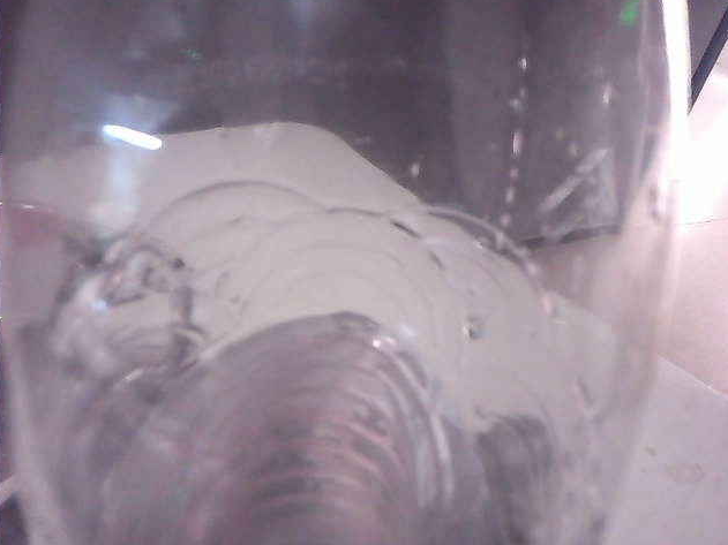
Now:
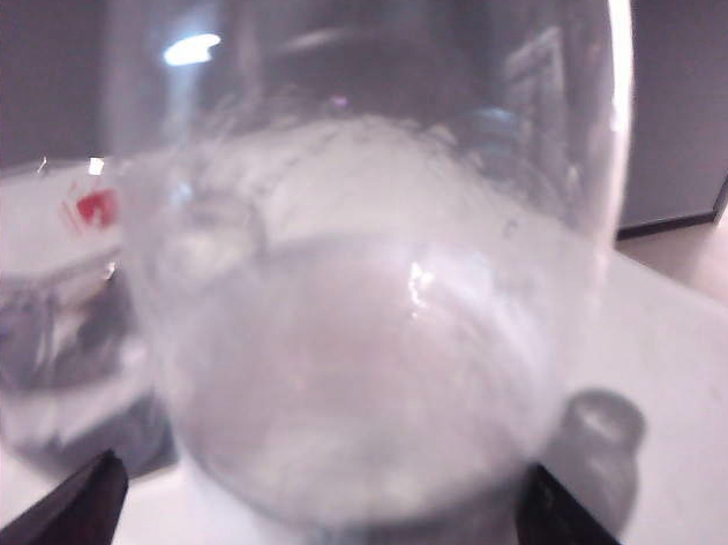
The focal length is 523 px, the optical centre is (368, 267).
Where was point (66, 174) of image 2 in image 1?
out of view
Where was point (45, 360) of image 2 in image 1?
out of view
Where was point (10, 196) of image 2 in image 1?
out of view
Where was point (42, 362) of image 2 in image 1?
out of view
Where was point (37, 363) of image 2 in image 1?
out of view
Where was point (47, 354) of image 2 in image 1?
out of view
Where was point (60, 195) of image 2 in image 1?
out of view
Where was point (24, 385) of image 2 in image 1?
out of view
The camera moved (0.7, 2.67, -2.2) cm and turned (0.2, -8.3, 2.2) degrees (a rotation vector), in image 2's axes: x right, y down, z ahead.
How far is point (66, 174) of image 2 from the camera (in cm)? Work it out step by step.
Same point in image 1: out of view, so can't triangulate
Depth ≈ 42.2 cm
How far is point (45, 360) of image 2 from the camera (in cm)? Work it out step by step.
Same point in image 1: out of view, so can't triangulate
Depth ≈ 25.5 cm
